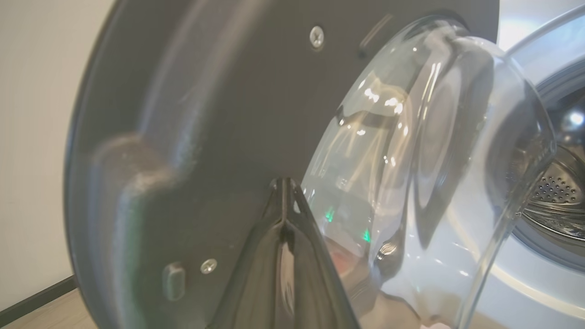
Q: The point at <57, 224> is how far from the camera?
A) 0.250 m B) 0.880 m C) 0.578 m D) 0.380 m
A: C)
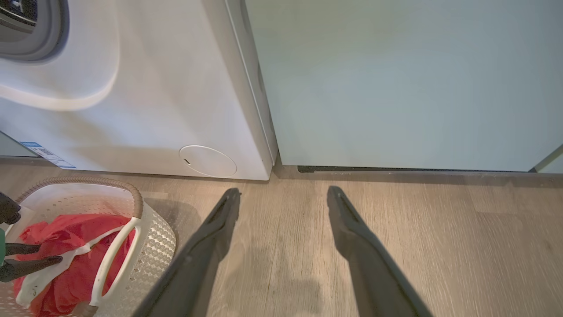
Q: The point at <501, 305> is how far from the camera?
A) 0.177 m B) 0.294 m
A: B)
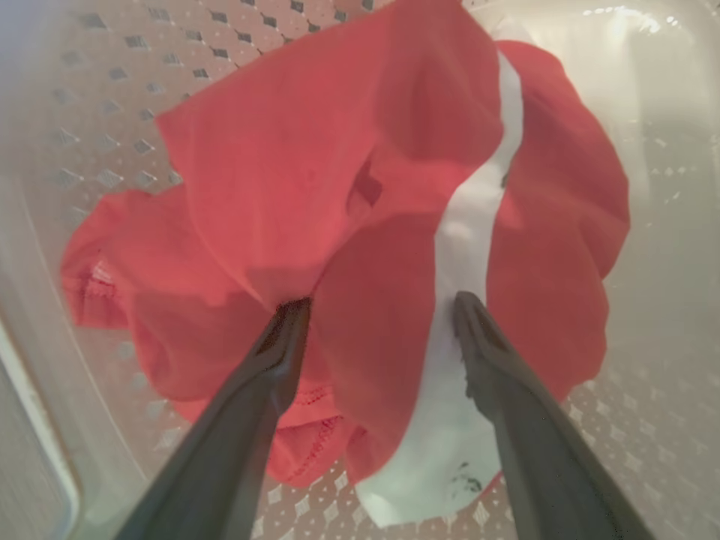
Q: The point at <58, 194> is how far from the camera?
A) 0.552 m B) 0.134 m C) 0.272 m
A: B)
